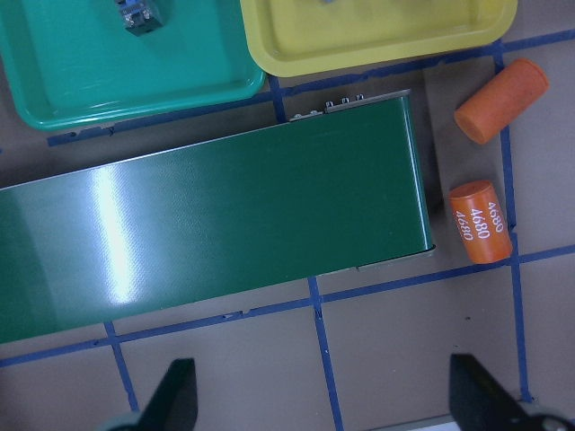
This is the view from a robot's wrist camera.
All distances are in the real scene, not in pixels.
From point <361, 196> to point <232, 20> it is 21.9cm.
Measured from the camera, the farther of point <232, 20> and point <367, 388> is point <367, 388>.
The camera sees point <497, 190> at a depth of 47.1cm.
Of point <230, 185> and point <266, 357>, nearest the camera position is point <230, 185>.
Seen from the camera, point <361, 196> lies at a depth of 39.3cm.
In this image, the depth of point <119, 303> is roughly 40.9cm.
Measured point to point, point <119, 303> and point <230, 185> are 16.1cm apart.
